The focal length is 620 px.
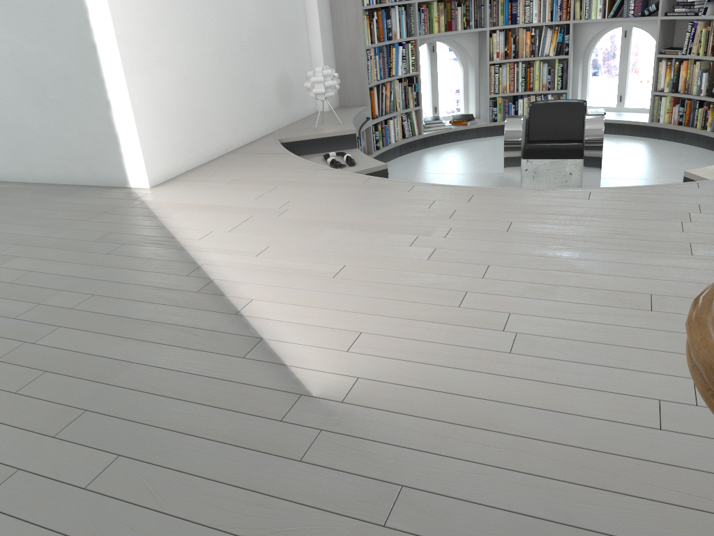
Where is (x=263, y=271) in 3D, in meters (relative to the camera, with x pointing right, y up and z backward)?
(-0.42, -0.10, -2.78)

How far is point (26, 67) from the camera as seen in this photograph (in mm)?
4258

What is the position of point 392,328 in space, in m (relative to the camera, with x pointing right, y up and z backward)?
(0.13, -0.28, -2.22)

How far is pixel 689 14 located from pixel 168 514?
6.73m

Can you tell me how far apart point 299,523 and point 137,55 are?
11.5ft

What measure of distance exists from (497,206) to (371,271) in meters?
0.98

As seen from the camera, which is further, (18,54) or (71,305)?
(18,54)

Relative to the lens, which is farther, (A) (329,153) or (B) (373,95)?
(B) (373,95)

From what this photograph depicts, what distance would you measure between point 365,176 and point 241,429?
2.52 m

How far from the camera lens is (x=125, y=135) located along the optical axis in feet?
13.6

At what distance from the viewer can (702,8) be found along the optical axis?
20.2 feet

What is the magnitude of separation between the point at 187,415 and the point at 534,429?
100cm

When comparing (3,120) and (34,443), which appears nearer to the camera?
(34,443)

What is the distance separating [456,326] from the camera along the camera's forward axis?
220cm

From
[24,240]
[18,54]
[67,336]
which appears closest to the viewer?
[67,336]

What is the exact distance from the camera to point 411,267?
2.68m

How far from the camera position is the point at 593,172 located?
17.4 feet

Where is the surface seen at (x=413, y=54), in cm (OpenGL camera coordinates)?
(63, 219, -692)

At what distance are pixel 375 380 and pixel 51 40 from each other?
3.47 meters

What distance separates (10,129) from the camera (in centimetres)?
456

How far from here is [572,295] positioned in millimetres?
2329

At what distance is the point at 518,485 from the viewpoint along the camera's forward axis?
58.6 inches

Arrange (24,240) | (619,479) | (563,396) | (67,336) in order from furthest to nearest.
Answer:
(24,240), (67,336), (563,396), (619,479)
